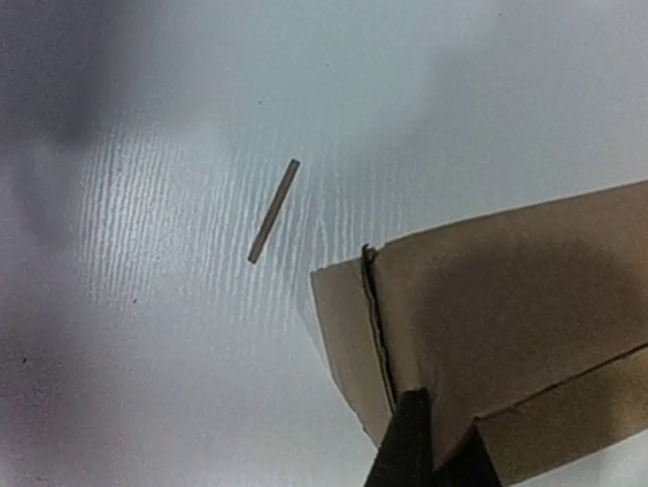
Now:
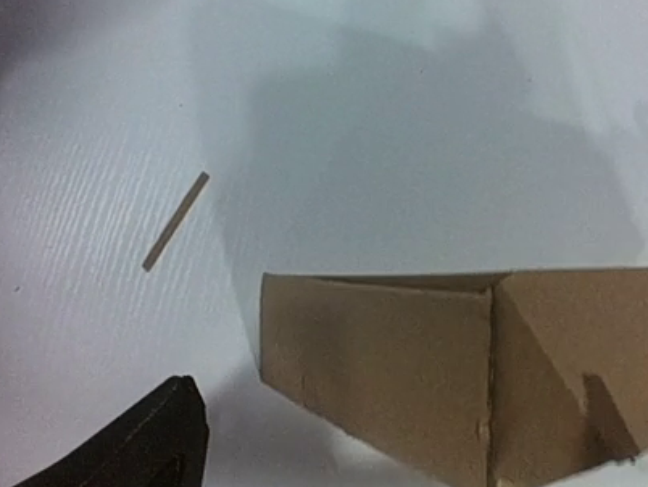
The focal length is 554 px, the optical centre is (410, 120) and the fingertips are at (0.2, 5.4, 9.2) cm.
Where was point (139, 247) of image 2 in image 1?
[242, 242]
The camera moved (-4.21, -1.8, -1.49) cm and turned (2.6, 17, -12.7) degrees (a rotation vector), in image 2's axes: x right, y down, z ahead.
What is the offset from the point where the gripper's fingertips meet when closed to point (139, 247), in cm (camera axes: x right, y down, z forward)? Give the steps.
In image 1: (242, 242)
Lens distortion: too large to triangulate
Depth by eye ~ 25.3 cm
Right of the camera ~ -13.7 cm
Down from the camera ~ 6.5 cm
Offset = (right, down, depth) - fingertips = (-13.7, 6.5, 25.3) - (0.2, 5.4, 9.2) = (-13.9, 1.1, 16.1) cm
If I closed now, would that point be between the fingertips? no
